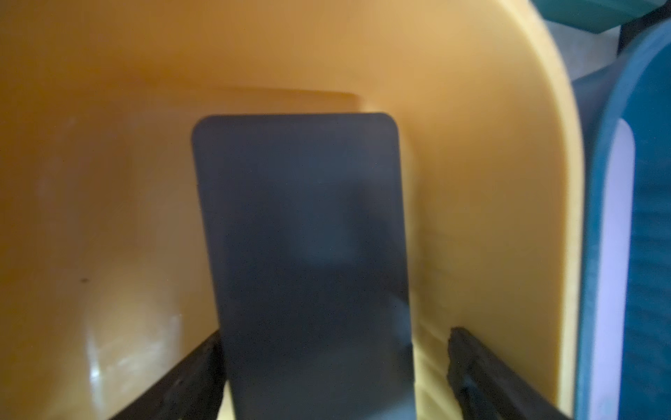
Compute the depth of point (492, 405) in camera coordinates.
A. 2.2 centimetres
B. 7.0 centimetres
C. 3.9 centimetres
B

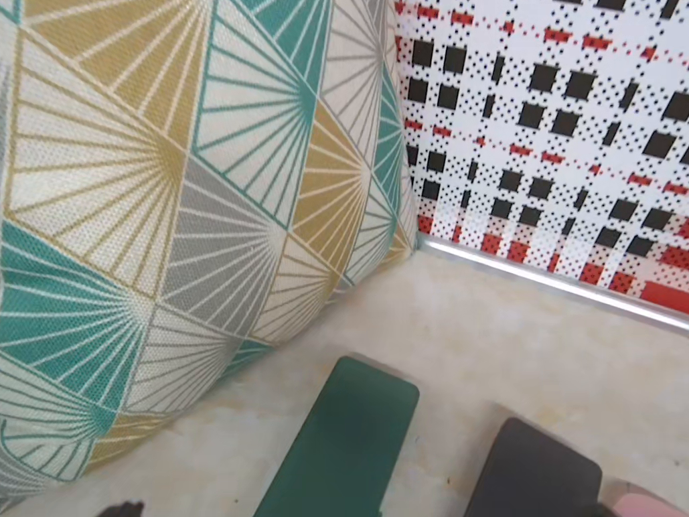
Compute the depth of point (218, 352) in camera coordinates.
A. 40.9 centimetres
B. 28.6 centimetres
B

